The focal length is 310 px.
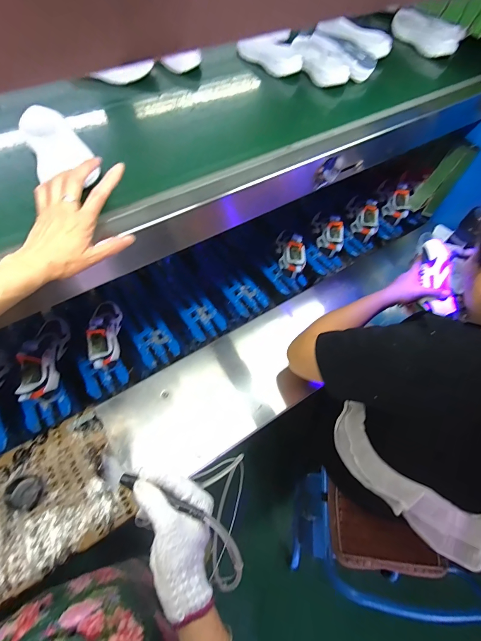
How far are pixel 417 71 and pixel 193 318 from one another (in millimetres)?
830

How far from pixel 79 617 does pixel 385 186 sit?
130.4 centimetres

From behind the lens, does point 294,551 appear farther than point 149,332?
Yes

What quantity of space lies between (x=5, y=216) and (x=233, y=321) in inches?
27.66

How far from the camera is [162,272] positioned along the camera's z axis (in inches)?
37.75

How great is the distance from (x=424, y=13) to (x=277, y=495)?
150.9 centimetres

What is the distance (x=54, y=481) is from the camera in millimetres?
615

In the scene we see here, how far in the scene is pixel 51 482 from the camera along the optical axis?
61.4 centimetres

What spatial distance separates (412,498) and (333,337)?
12.15 inches

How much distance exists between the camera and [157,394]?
73.2cm

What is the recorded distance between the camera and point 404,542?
79.4 centimetres

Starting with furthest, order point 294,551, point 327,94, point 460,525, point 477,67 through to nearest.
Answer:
point 294,551, point 477,67, point 327,94, point 460,525

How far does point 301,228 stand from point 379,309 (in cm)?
46.6

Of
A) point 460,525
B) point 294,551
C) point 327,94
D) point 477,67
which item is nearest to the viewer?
point 460,525

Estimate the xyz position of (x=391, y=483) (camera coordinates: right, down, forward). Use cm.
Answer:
(27.6, 29.7, 57.4)

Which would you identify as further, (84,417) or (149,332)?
(149,332)

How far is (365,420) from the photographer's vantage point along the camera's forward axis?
2.155 ft

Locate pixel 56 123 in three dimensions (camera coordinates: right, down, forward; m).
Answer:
(-0.300, -0.322, 0.514)

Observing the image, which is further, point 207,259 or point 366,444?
point 207,259

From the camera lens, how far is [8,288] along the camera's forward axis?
0.349m

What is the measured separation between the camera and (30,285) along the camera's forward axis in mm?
367

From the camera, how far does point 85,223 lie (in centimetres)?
39.1

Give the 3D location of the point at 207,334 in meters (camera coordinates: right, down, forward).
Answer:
(-0.086, 0.036, 0.821)
